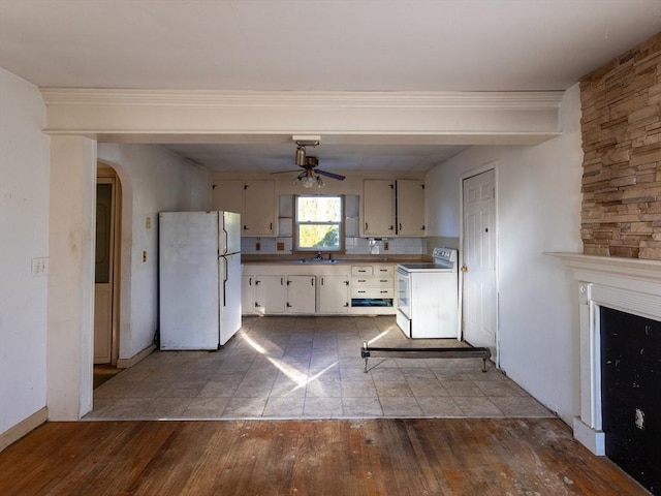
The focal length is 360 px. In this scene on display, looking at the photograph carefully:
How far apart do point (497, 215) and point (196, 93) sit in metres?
2.73

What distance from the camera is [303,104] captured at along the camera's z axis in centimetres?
247

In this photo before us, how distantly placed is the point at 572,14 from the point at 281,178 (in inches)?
179

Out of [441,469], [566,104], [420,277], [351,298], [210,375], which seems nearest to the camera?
[441,469]

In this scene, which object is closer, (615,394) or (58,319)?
(615,394)

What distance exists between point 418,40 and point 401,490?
7.51 ft

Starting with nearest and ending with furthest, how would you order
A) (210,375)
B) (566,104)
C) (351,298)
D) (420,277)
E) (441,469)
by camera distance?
(441,469)
(566,104)
(210,375)
(420,277)
(351,298)

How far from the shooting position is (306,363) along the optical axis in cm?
362

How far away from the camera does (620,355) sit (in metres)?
2.00

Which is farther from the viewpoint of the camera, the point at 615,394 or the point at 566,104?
the point at 566,104

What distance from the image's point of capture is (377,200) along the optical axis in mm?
5773

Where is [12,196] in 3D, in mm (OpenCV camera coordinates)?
(-1960, -316, 2211)

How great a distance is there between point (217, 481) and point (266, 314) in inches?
140

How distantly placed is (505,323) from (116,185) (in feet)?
13.2

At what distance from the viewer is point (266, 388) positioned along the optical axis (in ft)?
9.95

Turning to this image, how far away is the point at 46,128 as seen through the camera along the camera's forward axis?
8.00 feet

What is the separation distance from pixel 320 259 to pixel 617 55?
443cm

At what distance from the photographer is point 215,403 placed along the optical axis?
2.75 m

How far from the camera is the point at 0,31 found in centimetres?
174

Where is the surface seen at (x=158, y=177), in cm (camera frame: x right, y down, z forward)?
(-193, -79, 402)

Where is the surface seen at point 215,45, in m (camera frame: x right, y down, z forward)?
(-0.60, -1.05, 1.87)

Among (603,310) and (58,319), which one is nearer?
(603,310)

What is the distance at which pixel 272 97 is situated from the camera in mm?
2445
